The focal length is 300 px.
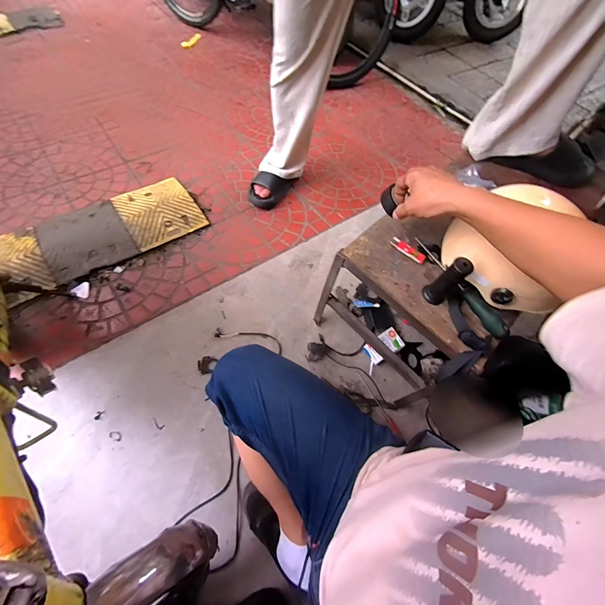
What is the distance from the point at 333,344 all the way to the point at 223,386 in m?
0.47

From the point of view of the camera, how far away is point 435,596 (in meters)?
0.24

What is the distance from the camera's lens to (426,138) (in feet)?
4.83

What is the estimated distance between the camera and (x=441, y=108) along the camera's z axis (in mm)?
1573

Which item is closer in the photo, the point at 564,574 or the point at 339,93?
the point at 564,574

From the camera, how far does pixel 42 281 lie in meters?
0.90

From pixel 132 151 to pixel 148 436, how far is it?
3.705ft

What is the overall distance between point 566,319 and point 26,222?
146.8 cm

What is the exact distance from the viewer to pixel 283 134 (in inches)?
41.16

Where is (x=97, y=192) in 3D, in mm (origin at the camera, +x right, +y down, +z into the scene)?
(-773, -413, 1134)

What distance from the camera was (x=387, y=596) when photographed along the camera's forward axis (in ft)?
0.92

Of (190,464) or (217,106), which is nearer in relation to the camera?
(190,464)

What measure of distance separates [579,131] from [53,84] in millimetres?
2377

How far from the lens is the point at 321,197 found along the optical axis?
1.21 metres

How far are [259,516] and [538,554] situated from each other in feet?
2.06

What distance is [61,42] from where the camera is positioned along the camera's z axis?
1.64m

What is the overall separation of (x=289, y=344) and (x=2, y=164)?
1.32 meters

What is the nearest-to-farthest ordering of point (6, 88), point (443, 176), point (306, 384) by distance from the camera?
point (443, 176) < point (306, 384) < point (6, 88)

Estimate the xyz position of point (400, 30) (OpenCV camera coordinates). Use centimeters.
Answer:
(57.4, -158.9, 176.1)

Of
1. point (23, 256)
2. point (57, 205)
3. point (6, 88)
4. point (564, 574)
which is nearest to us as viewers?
point (564, 574)

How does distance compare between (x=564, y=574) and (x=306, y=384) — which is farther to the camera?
(x=306, y=384)

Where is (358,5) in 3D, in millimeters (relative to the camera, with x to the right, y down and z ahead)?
(345, -1828, 1858)

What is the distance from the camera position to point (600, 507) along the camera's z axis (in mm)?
182
